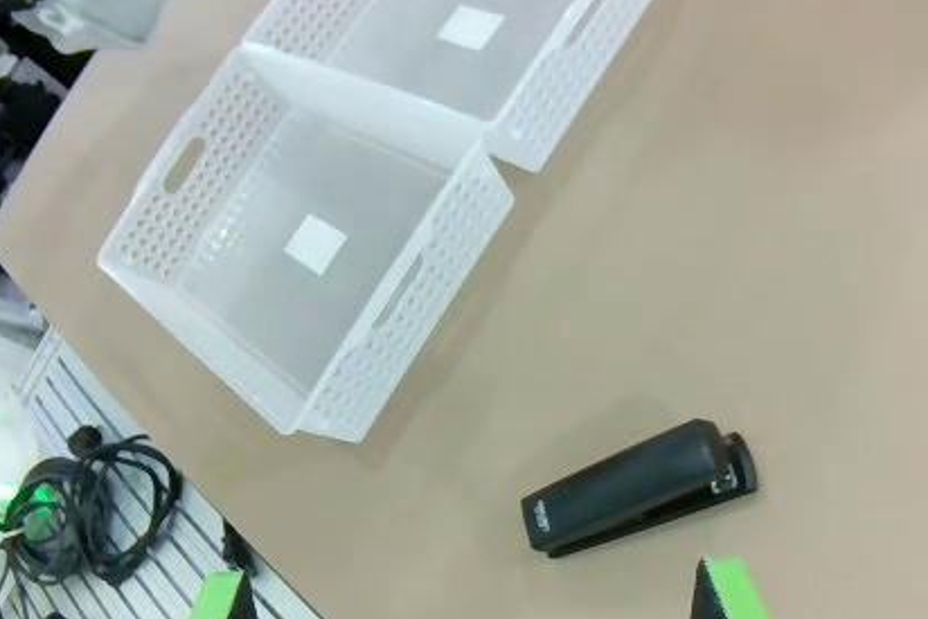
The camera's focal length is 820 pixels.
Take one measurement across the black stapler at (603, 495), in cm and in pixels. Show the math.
Actual size ≈ 12.0 cm
Edge pixels: (525, 522), (745, 448)
Apparent size = sqrt((745 - 525)^2 + (522 - 448)^2) = 232 px
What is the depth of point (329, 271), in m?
0.590
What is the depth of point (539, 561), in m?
0.445
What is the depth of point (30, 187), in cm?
88.9
